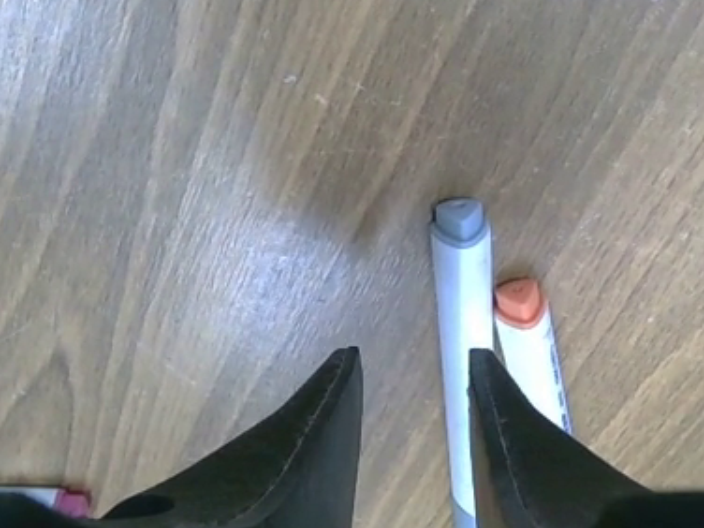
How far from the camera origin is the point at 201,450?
0.667 feet

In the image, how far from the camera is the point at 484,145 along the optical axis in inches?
6.25

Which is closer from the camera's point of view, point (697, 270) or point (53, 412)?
point (697, 270)

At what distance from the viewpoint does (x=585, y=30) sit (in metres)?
0.146

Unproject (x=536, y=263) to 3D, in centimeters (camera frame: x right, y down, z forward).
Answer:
(4.5, 0.0, 17.4)

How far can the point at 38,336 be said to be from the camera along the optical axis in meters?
0.185

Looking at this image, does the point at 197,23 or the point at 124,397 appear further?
the point at 124,397

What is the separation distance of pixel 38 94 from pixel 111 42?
0.019m

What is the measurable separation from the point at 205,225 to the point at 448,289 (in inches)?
2.24

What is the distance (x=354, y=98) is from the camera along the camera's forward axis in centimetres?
15.4

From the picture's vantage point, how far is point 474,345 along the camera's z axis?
17.7cm

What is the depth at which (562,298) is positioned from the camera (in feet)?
0.587

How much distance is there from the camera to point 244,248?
172 millimetres

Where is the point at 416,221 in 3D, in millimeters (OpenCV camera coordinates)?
(15, -10, 169)

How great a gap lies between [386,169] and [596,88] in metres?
0.048

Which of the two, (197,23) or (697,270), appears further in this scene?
(697,270)

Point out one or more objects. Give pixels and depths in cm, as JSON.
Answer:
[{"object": "orange-capped marker", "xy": [528, 349], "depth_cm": 17.8}, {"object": "grey-capped marker", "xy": [454, 377], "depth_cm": 18.4}]

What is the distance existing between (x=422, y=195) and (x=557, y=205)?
1.24 inches
